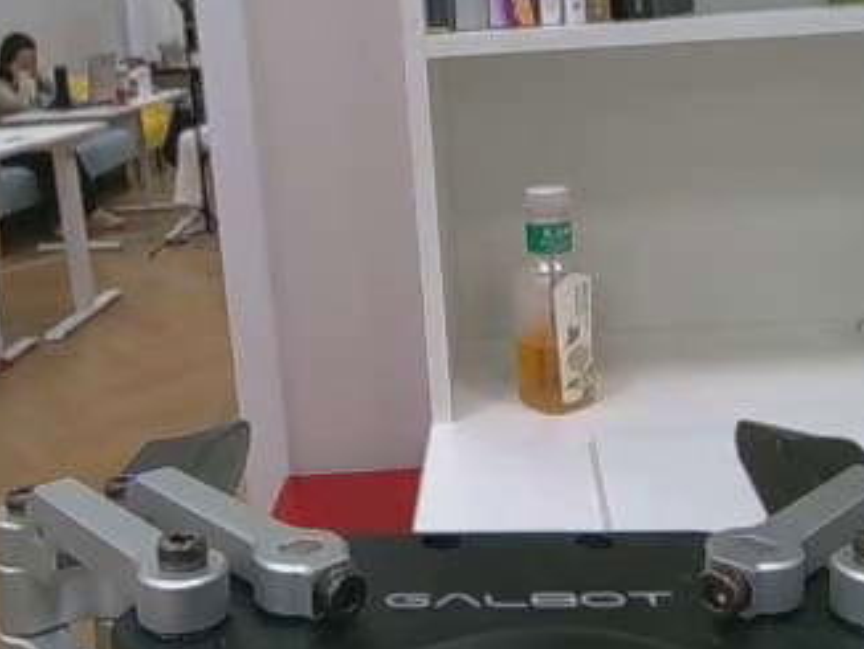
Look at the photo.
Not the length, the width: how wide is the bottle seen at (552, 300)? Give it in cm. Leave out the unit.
6

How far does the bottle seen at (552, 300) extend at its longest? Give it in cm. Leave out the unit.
20

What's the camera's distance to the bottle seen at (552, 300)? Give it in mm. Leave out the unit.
916

